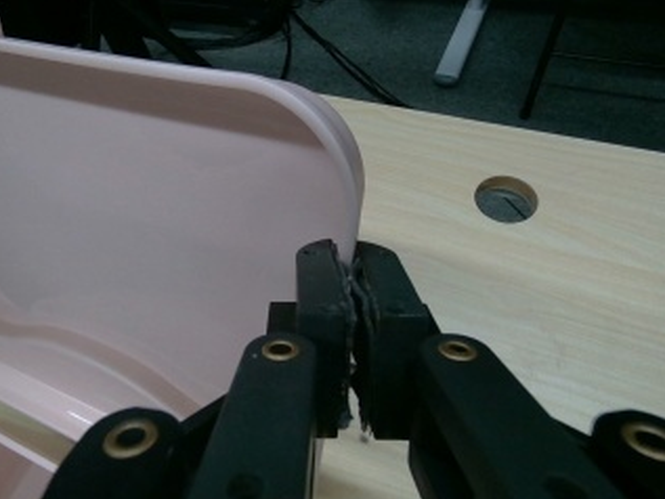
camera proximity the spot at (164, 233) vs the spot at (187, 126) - the spot at (187, 126)
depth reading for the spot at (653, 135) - 121.3 centimeters
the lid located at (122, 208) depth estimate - 16.2 centimeters
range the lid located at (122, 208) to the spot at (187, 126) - 5.4 centimeters
